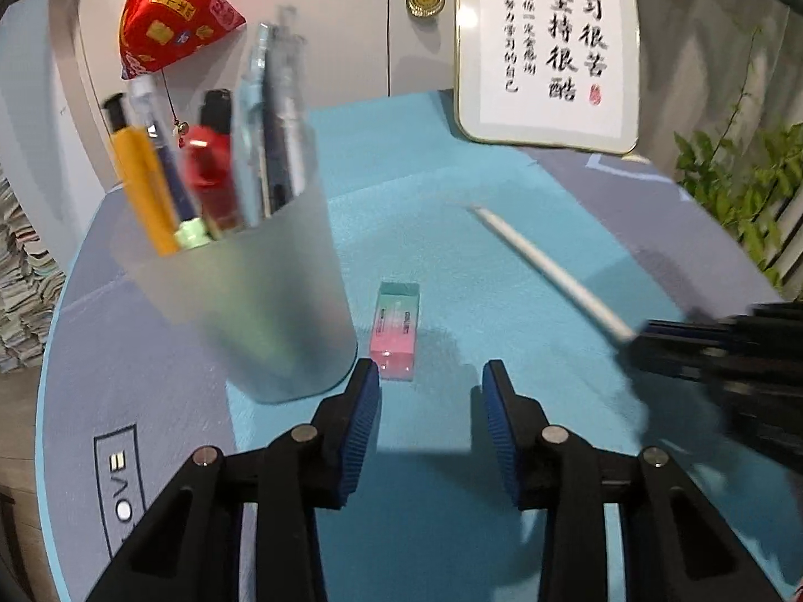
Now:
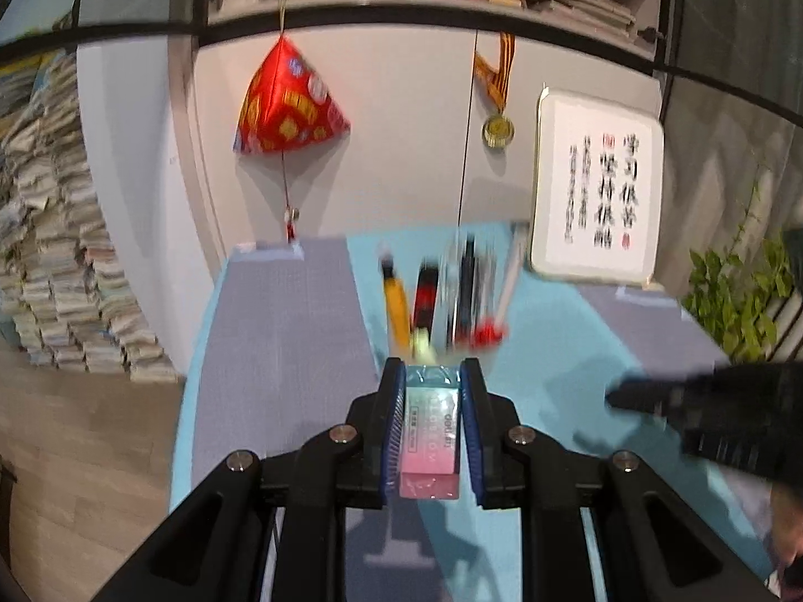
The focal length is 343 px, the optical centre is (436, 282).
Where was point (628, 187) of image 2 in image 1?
[592, 29]
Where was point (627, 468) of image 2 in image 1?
on the gripper
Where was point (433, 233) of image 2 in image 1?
[339, 112]
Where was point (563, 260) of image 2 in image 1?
[506, 120]
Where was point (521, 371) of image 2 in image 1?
[438, 274]
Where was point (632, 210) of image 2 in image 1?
[599, 57]
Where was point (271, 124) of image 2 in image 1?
[135, 29]
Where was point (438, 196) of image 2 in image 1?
[360, 83]
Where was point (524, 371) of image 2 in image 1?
[442, 274]
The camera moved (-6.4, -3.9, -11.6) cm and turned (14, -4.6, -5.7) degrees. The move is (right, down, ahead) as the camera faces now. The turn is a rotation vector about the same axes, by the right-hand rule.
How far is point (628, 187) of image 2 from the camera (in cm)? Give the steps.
Match in image 1: (592, 29)
Lens distortion: too large to triangulate
Estimated depth ≈ 39.2 cm
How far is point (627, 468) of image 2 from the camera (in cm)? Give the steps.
Match in image 1: it moves with the camera, so can't triangulate
Estimated depth ≈ 5.8 cm
